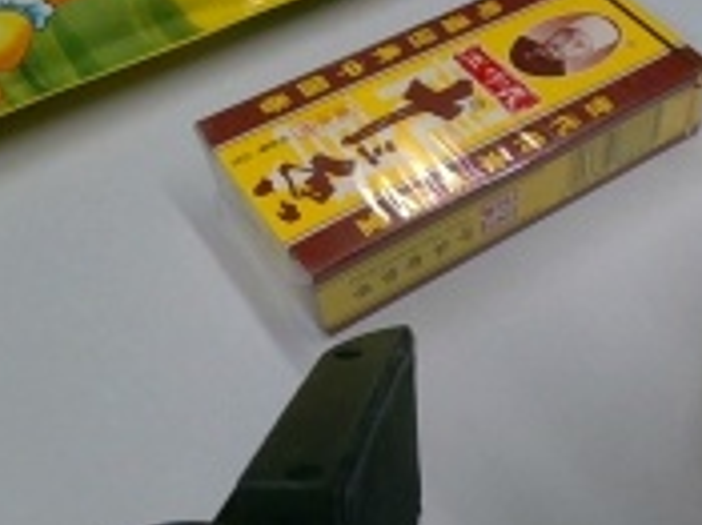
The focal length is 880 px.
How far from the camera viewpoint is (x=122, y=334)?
0.22m

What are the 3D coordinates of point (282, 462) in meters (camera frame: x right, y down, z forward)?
(-0.005, 0.017, 0.074)

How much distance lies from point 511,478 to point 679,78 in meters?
0.11

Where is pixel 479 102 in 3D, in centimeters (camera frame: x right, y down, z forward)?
(3.3, -4.0, 22.0)

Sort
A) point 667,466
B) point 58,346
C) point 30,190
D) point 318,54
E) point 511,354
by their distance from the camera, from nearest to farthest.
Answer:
point 667,466
point 511,354
point 58,346
point 30,190
point 318,54

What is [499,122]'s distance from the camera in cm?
21.5

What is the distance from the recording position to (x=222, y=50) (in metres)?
0.28

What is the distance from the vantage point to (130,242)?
23.9 cm

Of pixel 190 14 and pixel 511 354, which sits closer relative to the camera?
pixel 511 354

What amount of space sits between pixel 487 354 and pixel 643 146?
7.4cm

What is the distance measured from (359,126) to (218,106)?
0.06 metres

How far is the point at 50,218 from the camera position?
0.25 metres

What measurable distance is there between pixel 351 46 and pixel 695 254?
124mm

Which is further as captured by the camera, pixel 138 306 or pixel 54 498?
pixel 138 306

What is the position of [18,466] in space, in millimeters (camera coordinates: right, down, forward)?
(-70, 45, 204)

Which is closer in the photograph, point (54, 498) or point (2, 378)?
point (54, 498)

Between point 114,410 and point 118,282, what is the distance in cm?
3.6

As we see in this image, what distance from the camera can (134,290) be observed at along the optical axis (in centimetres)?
22.9

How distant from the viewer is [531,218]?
0.725ft

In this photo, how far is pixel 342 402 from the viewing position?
8.4 cm

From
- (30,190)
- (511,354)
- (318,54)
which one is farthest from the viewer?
(318,54)

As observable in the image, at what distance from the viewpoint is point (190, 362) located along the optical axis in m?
0.21

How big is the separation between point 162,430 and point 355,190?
6.9cm
